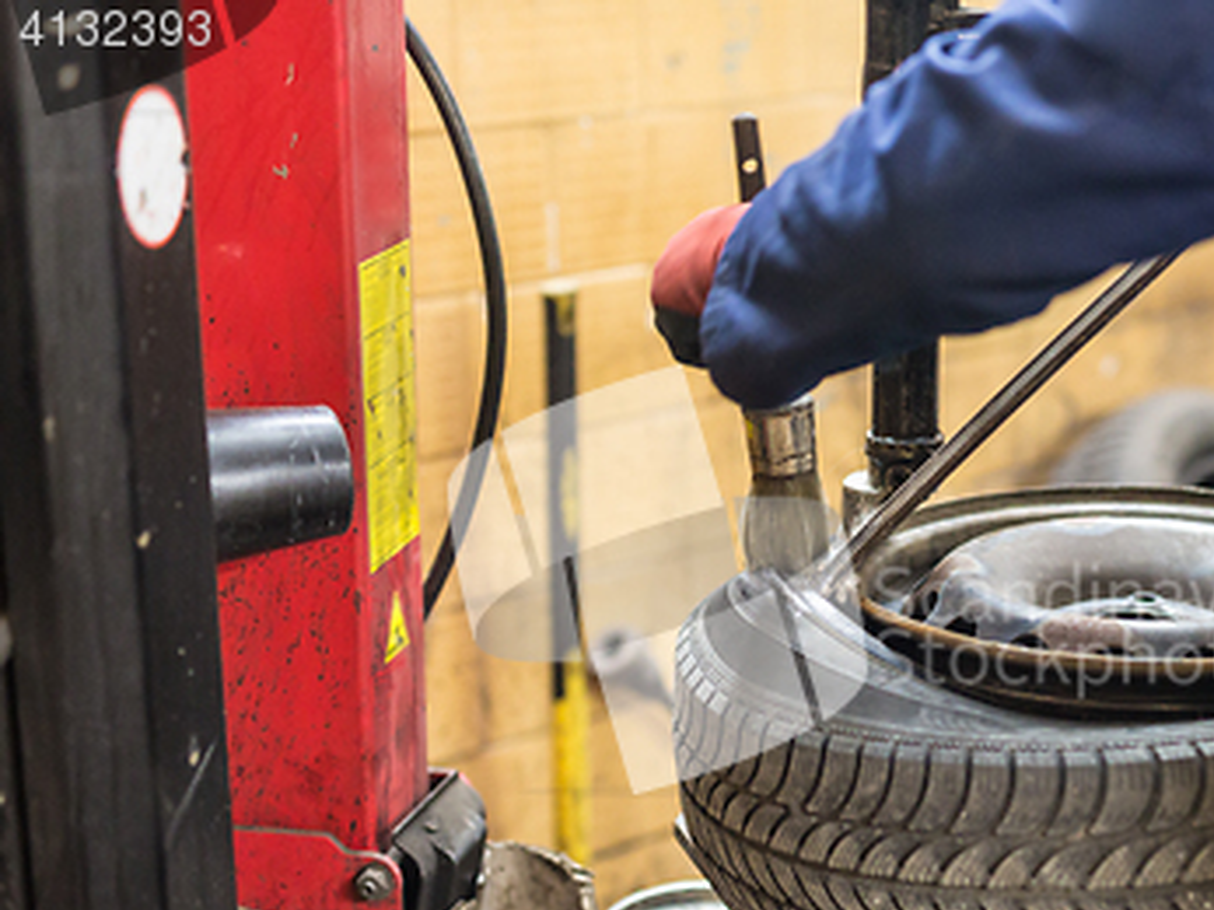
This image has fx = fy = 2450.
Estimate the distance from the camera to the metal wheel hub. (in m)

2.12 m

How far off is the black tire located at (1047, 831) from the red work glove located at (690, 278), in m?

0.47 m

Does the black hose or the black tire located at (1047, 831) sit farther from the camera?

The black hose

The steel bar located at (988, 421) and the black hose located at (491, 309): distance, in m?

0.55 m

